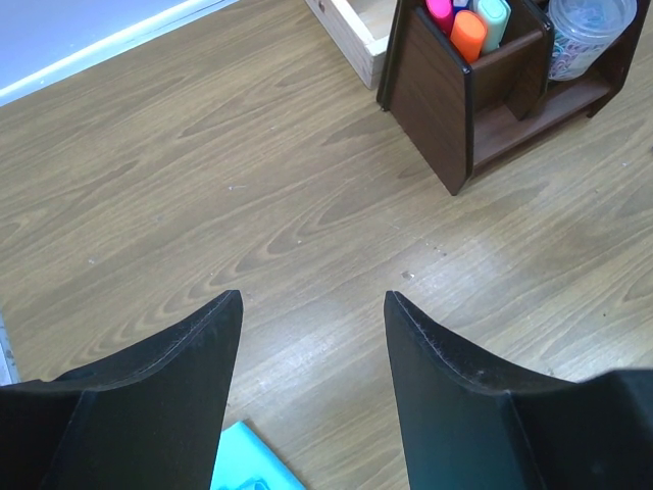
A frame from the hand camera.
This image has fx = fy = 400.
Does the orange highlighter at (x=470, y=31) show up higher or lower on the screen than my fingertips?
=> higher
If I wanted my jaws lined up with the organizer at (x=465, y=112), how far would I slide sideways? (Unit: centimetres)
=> 11.4 cm right
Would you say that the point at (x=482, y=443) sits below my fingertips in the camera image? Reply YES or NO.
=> YES
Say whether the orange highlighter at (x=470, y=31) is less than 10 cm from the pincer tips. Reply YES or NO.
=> NO
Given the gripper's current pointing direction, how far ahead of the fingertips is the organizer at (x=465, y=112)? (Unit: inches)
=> about 7.9 in
